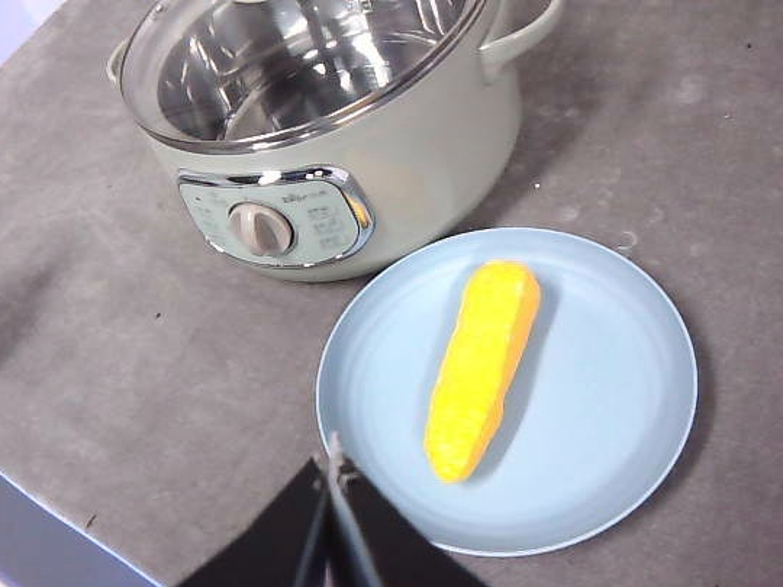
[request] Tell me the actual length of the glossy yellow corn cob. I need it in millimeters.
[reply] About 128 mm, I think.
[request] the glossy yellow corn cob how wide
I need it in millimeters.
[reply] I'd put it at 37 mm.
